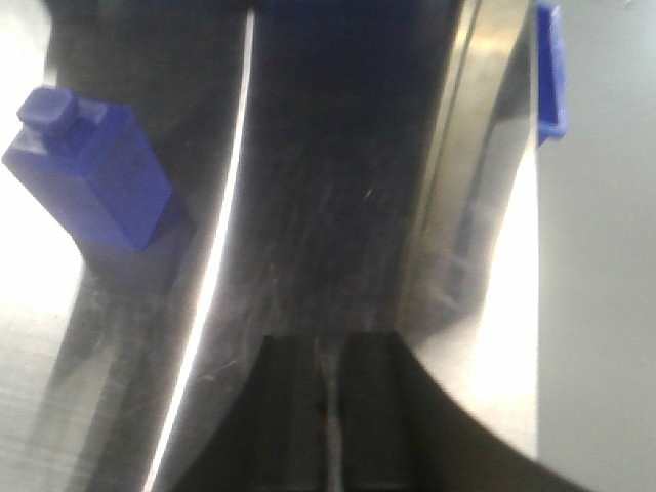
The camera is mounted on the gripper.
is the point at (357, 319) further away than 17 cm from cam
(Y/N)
Y.
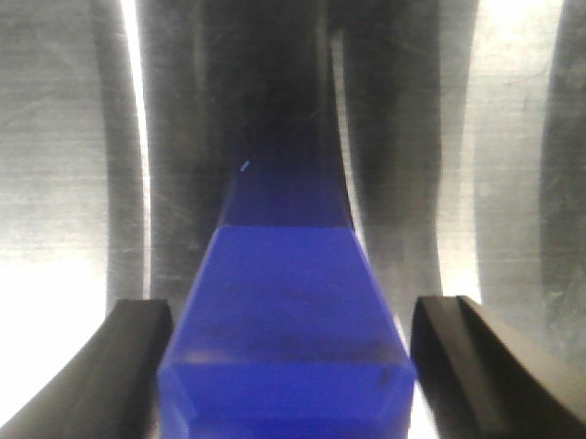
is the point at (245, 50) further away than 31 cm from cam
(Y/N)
N.
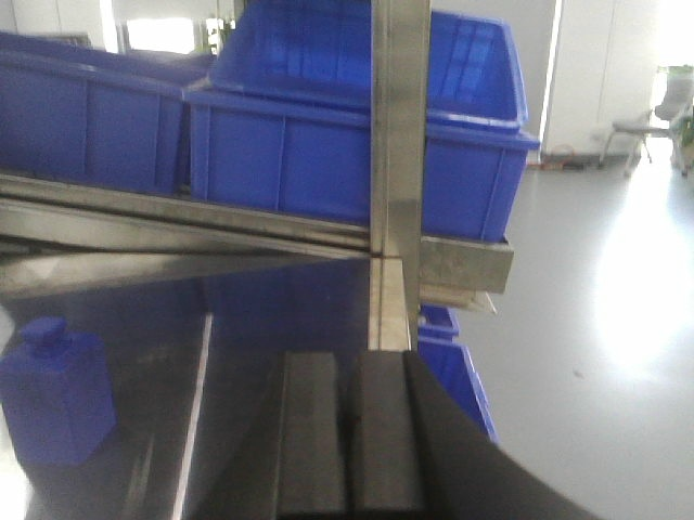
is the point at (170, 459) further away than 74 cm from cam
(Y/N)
N.
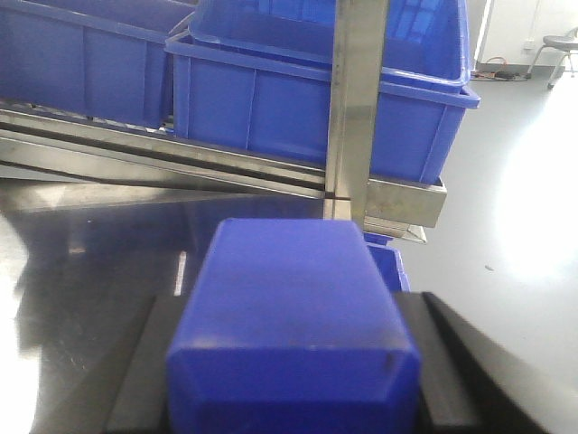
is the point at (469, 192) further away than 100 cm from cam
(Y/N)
Y.
